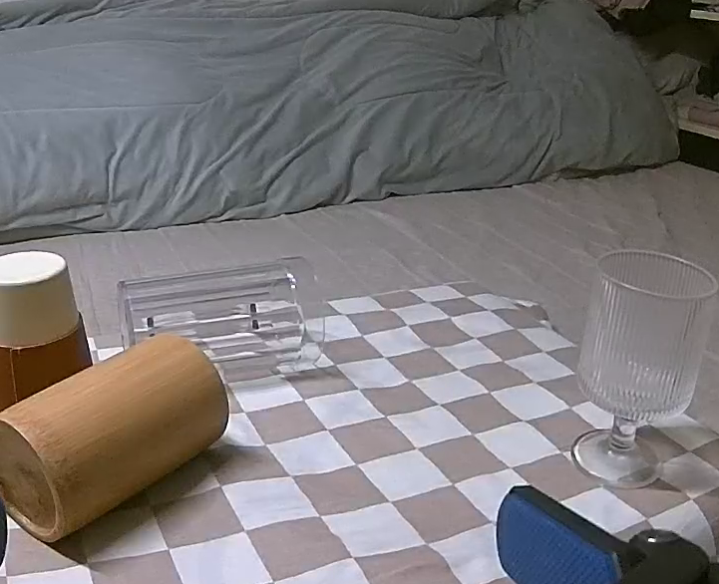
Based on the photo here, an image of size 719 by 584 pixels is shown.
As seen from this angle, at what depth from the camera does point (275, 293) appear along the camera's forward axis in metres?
0.492

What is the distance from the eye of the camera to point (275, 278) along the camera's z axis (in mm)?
492

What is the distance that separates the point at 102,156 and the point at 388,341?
0.668 m

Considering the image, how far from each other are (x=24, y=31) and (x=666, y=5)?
1.406 meters

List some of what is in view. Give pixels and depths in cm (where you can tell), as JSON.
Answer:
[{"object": "ribbed stemmed glass", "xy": [643, 369]}, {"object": "wooden cup", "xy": [105, 438], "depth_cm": 33.1}, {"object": "grey duvet", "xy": [204, 110], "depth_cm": 114.8}, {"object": "clear square glass", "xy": [219, 314]}, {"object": "checkered cloth", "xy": [304, 548], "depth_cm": 34.3}]

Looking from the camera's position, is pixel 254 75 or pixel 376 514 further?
pixel 254 75

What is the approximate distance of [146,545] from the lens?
1.102 ft

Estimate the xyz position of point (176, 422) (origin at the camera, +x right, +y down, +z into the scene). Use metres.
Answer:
(-0.093, 0.067, 0.371)

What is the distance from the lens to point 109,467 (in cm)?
33.1

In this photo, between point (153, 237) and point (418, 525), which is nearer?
point (418, 525)

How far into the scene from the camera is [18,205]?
3.209 ft

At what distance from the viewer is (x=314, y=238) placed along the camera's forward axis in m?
1.050

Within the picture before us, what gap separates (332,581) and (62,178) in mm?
859

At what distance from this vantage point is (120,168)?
105.5cm

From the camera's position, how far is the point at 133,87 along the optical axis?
1.120m

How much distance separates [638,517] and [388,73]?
110.3 centimetres

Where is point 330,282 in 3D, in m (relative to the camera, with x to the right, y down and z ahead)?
(-0.035, -0.011, 0.903)

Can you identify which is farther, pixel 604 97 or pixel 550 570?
pixel 604 97
